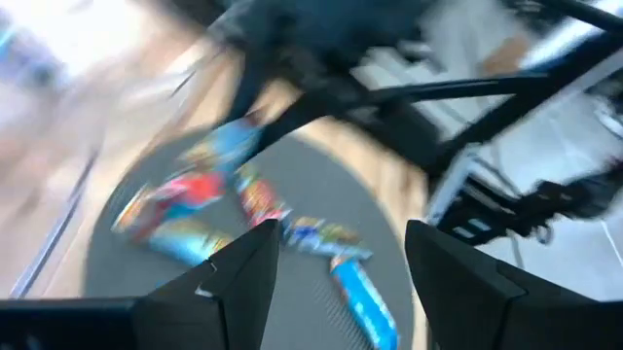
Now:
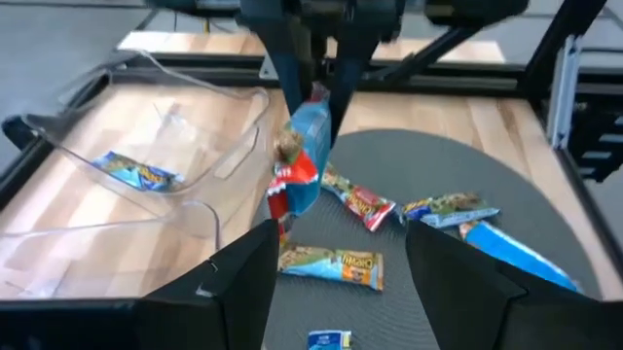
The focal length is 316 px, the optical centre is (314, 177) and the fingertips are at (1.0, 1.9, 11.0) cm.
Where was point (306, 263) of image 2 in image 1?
[177, 236]
